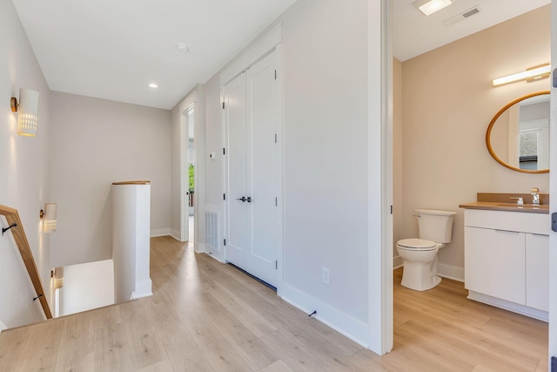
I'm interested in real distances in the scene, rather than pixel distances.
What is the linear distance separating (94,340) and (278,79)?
251cm

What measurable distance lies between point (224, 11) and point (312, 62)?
39.7 inches

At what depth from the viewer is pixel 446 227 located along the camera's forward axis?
275 cm

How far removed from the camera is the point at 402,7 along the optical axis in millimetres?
2262

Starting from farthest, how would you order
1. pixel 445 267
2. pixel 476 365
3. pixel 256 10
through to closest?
pixel 445 267 → pixel 256 10 → pixel 476 365

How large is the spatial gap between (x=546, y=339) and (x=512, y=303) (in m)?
0.42

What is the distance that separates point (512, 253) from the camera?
205 centimetres

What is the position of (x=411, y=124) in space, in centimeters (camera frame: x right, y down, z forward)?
(168, -78, 316)

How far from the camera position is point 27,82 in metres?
2.73

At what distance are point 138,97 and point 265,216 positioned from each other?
3672 mm

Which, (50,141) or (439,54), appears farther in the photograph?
(50,141)

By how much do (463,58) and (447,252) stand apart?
7.05ft

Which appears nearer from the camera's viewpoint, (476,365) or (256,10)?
(476,365)

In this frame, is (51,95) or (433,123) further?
(51,95)

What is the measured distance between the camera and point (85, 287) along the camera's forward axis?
4781 mm

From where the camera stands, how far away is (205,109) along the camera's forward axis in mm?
3859

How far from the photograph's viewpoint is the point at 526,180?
7.57ft

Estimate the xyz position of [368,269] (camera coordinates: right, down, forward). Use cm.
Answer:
(58, 54, 160)

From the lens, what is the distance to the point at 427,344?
5.39ft

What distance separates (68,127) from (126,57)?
2.32m

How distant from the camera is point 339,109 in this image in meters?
1.78

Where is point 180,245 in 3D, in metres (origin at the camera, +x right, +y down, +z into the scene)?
(-1.74, 1.05, 4.43)

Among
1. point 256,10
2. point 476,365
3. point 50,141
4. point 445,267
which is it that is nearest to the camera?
point 476,365
